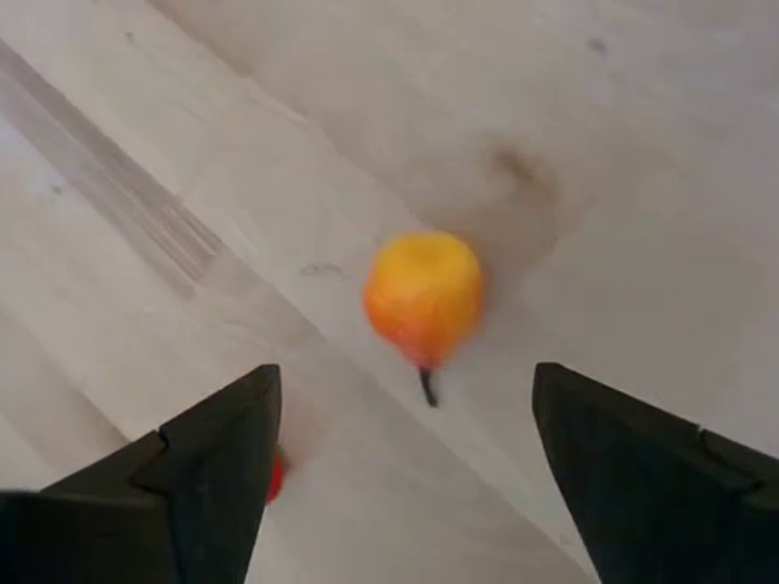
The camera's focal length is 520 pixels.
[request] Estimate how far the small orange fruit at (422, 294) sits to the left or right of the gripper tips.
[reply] Right by 0.6 cm
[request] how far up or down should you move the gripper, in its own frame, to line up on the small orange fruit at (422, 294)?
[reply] Up by 1.0 cm
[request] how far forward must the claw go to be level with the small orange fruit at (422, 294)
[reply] 2.3 cm
